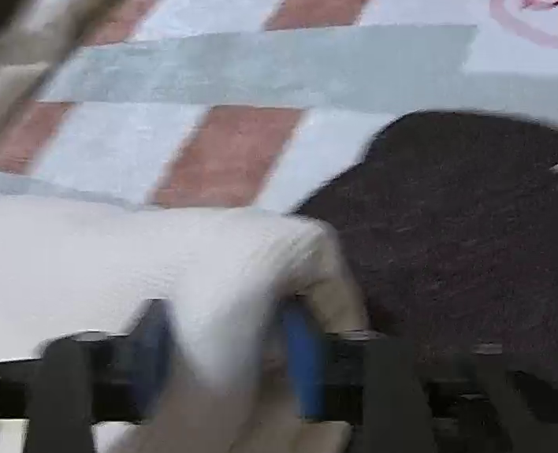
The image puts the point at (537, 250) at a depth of 18.9 centimeters.
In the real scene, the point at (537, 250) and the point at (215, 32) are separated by 26.6 centimeters, point to point.
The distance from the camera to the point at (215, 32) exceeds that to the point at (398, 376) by 29.0 centimeters.
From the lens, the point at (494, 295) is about 18.7 centimeters away.
